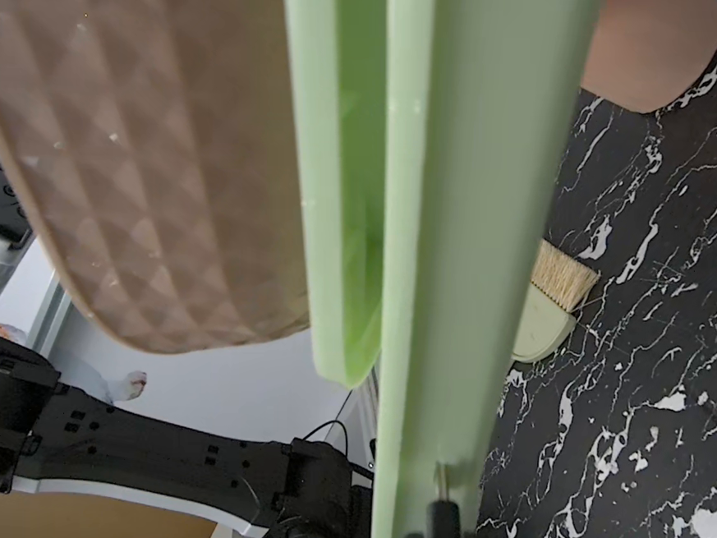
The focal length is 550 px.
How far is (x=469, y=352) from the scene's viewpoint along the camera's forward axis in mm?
80

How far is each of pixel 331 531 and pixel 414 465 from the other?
44.2 cm

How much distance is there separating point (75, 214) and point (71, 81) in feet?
0.067

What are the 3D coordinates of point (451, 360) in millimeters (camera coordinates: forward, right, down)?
(81, 14, 13)

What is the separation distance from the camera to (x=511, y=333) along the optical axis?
78 millimetres

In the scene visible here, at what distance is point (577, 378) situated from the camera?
0.423 meters

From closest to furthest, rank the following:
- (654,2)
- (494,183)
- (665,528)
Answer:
(494,183) → (665,528) → (654,2)

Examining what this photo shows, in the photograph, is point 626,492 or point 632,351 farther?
point 632,351

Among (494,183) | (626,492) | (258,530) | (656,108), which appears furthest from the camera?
(258,530)

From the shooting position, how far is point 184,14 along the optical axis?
69mm

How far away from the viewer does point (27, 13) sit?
0.234ft

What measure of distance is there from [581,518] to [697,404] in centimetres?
11.5

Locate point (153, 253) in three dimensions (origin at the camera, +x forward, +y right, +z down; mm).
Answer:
(93, -31, -2)

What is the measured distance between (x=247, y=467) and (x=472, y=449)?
1.436ft

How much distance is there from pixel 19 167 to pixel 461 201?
62 mm

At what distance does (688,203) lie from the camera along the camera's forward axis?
1.235 ft

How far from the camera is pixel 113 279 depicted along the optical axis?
98 millimetres

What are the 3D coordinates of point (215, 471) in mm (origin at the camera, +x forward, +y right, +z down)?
(484, -111, 154)

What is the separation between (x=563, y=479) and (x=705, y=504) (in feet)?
0.398

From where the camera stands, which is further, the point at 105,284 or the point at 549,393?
the point at 549,393

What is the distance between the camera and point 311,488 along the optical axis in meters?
0.512

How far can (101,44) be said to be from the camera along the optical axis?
0.073 meters

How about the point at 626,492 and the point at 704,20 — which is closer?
the point at 626,492
